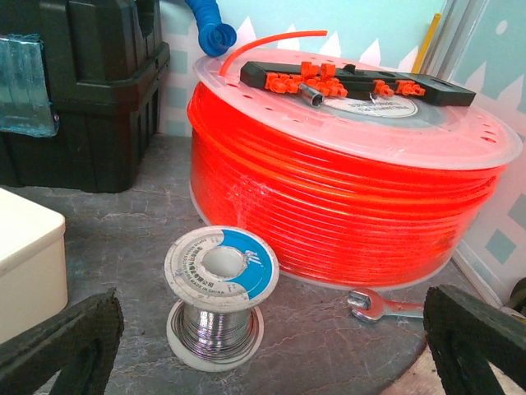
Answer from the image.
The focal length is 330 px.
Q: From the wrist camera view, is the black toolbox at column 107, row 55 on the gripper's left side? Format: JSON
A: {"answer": true}
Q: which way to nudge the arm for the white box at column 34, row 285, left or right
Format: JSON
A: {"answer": "left"}
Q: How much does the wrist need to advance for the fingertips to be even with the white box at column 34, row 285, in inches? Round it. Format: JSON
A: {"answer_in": 3}
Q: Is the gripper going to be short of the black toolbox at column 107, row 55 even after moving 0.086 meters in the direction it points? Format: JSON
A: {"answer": true}
